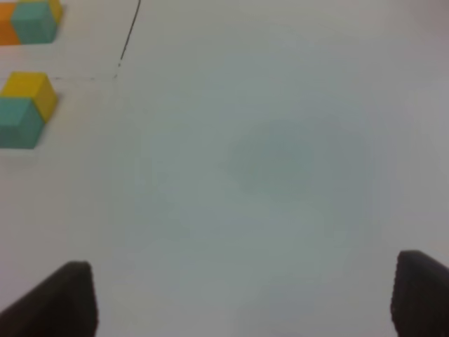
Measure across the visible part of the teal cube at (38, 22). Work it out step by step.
Physical size ≈ 5.3 cm
Endpoints: (12, 23), (55, 22)
Size in pixels = √((55 − 12)² + (23 − 22)²) = 43 px
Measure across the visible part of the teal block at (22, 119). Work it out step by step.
Physical size ≈ 5.0 cm
Endpoints: (22, 97), (22, 147)
Size in pixels = 147 − 97 = 50 px
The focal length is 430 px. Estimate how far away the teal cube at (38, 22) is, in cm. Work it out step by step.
Distance from the camera = focal length × physical size ÷ size in pixels = 430 × 5.3 ÷ 43 = 53.0 cm
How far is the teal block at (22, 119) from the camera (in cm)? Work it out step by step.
Distance from the camera = focal length × physical size ÷ size in pixels = 430 × 5.0 ÷ 50 = 43.0 cm
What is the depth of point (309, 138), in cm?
44.8
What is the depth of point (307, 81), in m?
0.505
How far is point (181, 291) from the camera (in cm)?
34.5
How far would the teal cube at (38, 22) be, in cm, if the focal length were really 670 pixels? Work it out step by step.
Distance from the camera = focal length × physical size ÷ size in pixels = 670 × 5.3 ÷ 43 = 82.6 cm
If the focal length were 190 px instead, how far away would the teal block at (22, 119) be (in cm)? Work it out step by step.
Distance from the camera = focal length × physical size ÷ size in pixels = 190 × 5.0 ÷ 50 = 19.0 cm
